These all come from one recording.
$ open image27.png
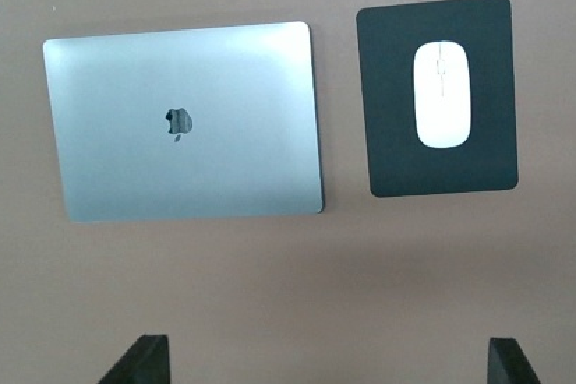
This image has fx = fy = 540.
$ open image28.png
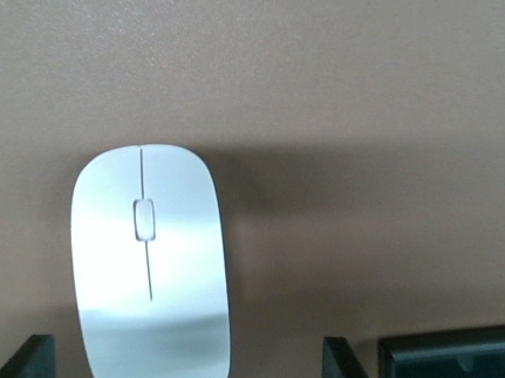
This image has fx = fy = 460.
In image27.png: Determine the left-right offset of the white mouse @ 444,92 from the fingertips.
Right by 95 mm
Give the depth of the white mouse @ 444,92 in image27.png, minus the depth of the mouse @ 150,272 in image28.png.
406 mm
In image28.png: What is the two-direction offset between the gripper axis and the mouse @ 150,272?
Left by 16 mm and up by 24 mm
